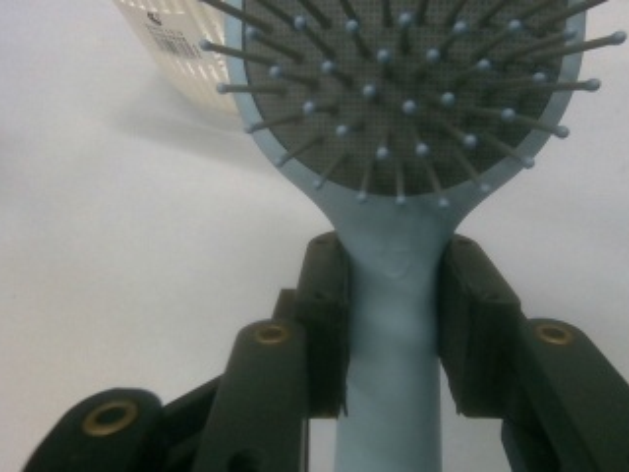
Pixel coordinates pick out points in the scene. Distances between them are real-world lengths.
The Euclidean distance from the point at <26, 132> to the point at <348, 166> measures 31 cm.
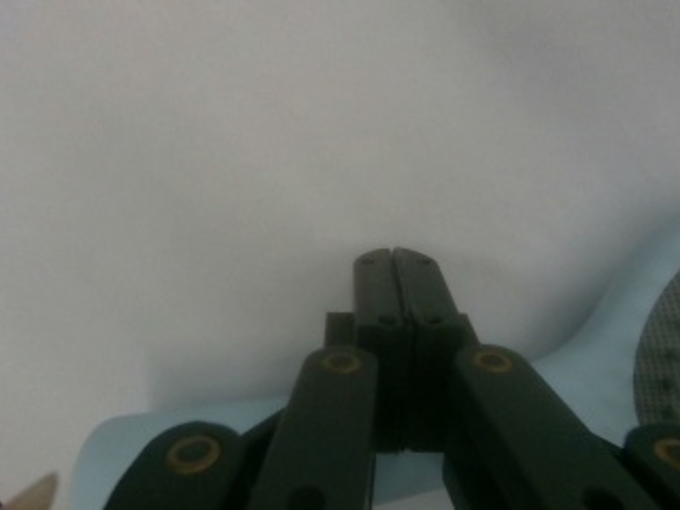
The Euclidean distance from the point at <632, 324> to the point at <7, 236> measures 15 cm.
